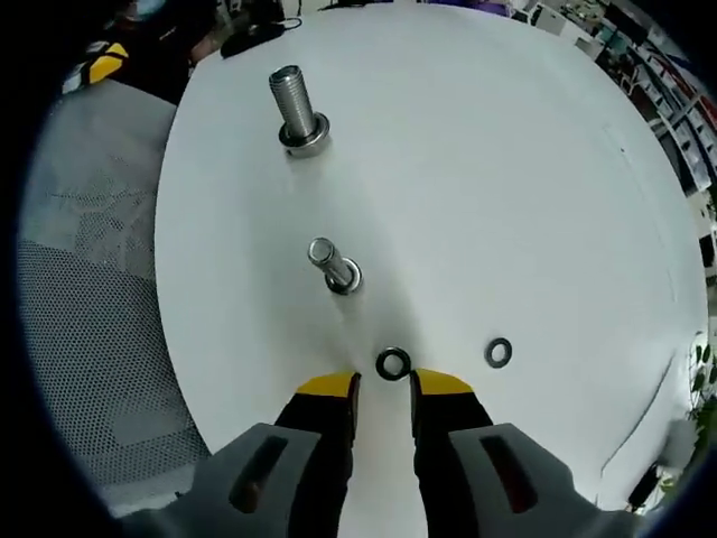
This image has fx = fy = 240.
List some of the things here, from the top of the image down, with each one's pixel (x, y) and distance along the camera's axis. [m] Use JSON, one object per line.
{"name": "silver metal bolt", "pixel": [304, 132], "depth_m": 0.132}
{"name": "black metal ring", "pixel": [399, 352], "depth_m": 0.127}

